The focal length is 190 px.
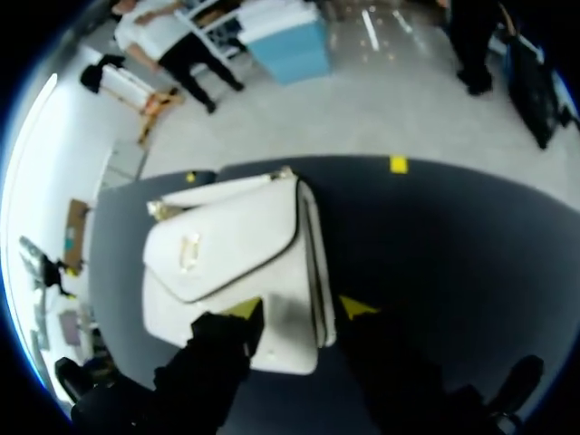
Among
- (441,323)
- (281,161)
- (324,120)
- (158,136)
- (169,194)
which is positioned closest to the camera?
(441,323)

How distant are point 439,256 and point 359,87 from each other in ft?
4.739

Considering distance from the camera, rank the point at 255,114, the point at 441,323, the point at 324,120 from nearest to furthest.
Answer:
the point at 441,323 < the point at 324,120 < the point at 255,114

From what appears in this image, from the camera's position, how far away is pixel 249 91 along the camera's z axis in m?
1.458

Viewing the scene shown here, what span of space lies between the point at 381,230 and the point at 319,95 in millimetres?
1397

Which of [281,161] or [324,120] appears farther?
[324,120]

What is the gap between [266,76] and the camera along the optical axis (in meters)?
1.447

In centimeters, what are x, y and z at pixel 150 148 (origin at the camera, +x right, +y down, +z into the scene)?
(-219.4, -114.5, 207.7)

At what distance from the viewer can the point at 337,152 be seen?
3.322 feet

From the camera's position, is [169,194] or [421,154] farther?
[421,154]

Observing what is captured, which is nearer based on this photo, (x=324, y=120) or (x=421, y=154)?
(x=421, y=154)

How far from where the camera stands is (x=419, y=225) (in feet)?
0.443

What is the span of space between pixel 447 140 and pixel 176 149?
240.8 centimetres

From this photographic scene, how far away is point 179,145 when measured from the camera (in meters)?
1.675

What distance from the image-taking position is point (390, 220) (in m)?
0.145

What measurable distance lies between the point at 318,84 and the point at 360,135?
645 mm

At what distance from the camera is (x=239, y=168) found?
216 mm

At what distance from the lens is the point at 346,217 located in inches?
6.25

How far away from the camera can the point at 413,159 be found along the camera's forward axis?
146 mm

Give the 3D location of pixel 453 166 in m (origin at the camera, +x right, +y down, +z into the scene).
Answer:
(0.144, -0.055, 0.130)

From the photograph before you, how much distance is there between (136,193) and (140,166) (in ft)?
9.091

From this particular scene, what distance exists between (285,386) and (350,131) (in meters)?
1.171

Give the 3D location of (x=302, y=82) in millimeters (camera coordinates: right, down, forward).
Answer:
(31, -1161, 1264)
